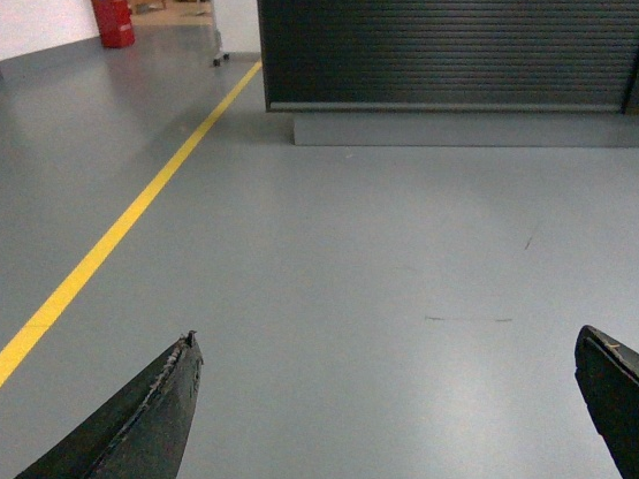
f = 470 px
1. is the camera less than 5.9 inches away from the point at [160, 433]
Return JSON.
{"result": true}
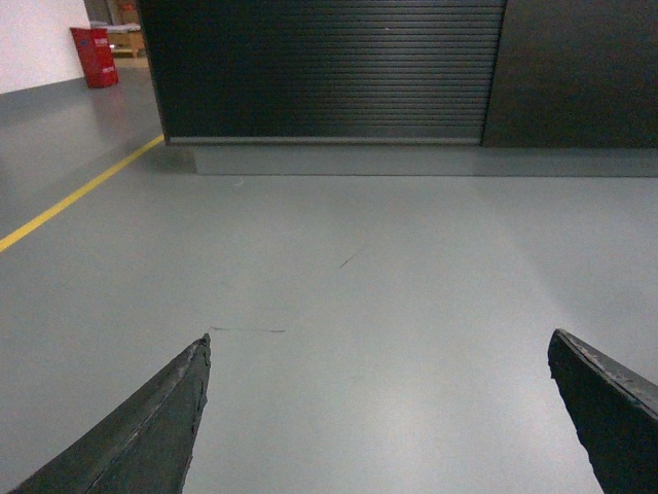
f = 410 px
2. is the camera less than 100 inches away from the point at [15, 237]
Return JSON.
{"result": true}
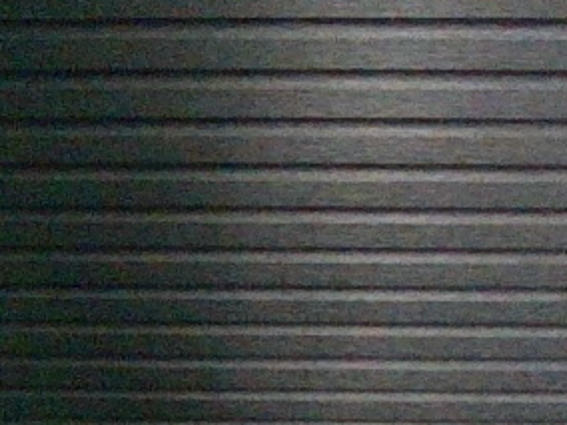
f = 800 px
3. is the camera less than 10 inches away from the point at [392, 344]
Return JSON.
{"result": false}
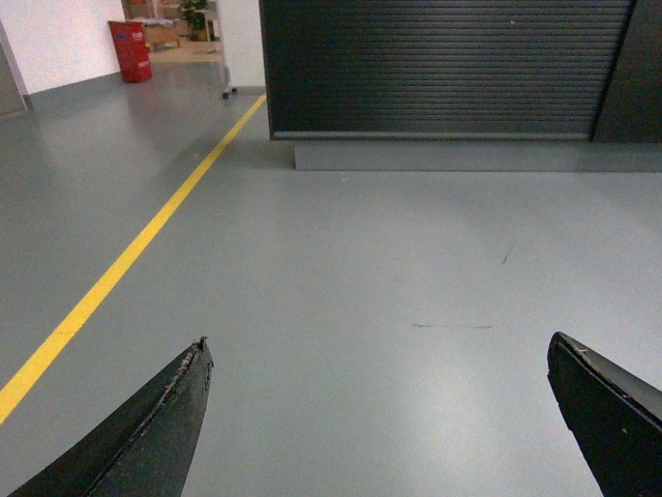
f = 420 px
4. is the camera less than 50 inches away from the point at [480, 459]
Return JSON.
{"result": true}
